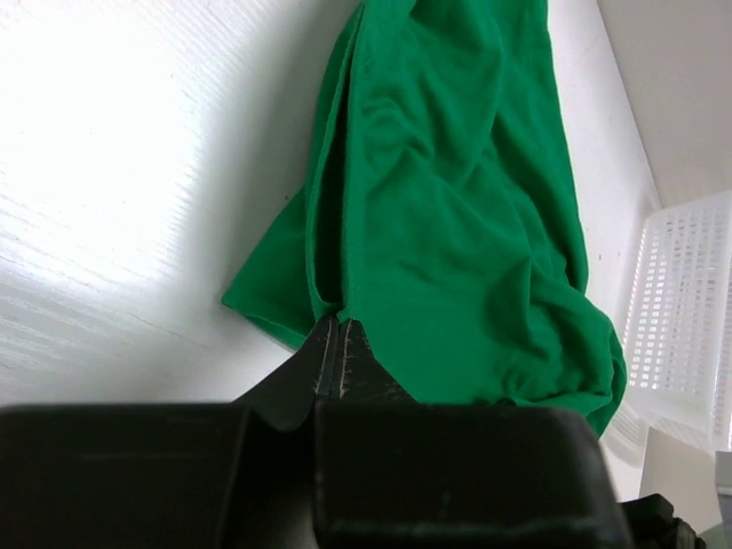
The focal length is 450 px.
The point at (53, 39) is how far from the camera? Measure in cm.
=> Approximately 13.7 cm.
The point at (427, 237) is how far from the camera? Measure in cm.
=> Approximately 27.1 cm.
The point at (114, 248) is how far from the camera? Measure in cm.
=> Approximately 15.2 cm.
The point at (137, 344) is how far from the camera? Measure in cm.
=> Approximately 15.8 cm.
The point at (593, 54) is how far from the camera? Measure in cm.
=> Approximately 46.7 cm.
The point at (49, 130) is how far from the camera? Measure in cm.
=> Approximately 13.7 cm.
